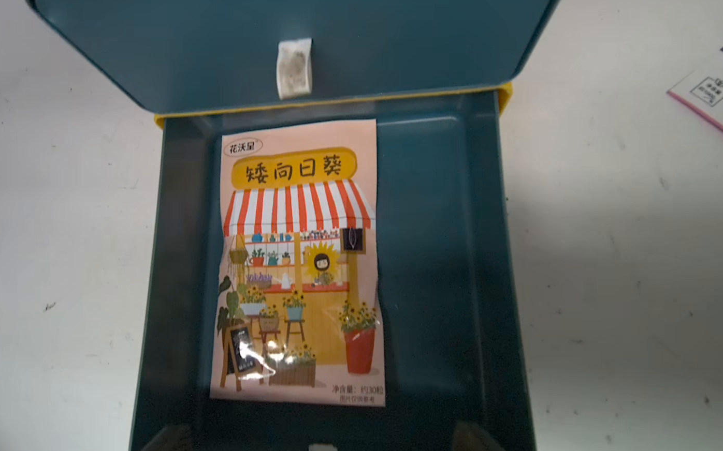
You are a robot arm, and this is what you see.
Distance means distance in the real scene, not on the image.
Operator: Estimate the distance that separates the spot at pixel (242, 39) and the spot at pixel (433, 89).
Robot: Estimated: 3.5 inches.
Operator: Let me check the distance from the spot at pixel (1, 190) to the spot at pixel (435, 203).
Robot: Looks like 14.2 inches.
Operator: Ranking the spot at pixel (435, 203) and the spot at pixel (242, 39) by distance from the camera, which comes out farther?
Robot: That would be the spot at pixel (435, 203).
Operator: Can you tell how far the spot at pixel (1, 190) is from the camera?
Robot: Approximately 10.5 inches.
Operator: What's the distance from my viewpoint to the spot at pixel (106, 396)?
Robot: Estimated at 8.5 inches.
